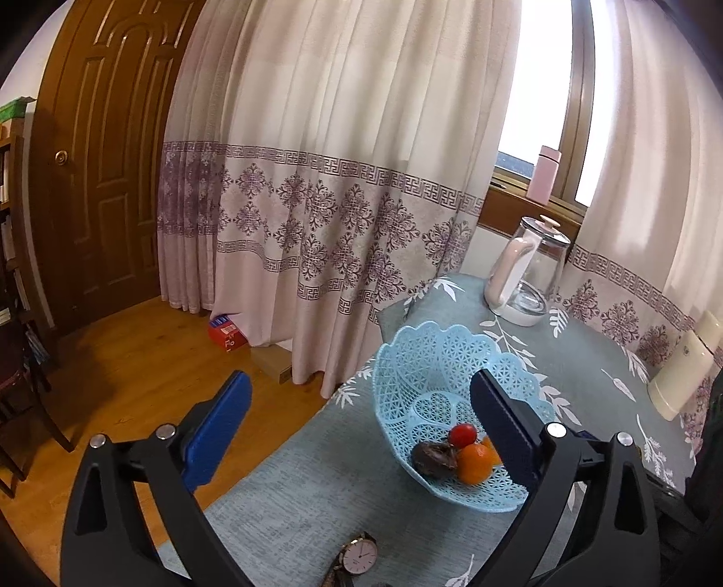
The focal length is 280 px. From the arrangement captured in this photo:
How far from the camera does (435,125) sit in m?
0.580

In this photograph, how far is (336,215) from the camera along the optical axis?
2.579ft

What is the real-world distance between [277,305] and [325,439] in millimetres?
921

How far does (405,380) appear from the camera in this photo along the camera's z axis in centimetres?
27.9

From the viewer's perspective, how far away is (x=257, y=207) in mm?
1015

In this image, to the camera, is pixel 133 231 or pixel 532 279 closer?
pixel 532 279

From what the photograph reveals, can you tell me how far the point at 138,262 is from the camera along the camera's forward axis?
1.226m

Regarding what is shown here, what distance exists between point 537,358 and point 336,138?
0.701 meters

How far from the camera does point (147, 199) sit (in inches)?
44.59

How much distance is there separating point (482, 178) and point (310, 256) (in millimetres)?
542

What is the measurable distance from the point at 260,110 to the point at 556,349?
1174 millimetres

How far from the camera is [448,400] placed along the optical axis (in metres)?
0.286

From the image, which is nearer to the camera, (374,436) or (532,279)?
(374,436)

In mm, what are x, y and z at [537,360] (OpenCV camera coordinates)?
(297, 107, 385)

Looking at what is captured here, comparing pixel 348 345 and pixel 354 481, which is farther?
pixel 348 345

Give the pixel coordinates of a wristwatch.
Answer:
[358, 556]

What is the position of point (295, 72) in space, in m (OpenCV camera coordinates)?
(-0.209, -0.740, 0.682)

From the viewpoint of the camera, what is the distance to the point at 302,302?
36.02 inches
